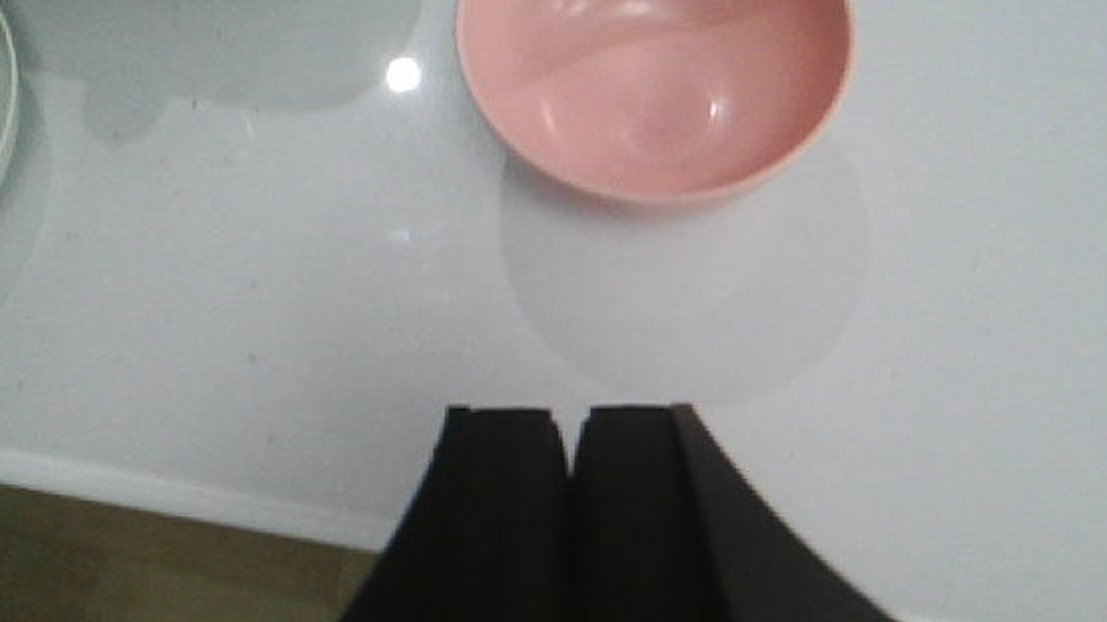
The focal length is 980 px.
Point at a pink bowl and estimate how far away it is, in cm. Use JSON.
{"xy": [653, 24], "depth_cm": 38.4}
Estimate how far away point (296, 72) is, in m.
0.395
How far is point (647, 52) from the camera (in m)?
0.380
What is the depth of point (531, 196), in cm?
37.4
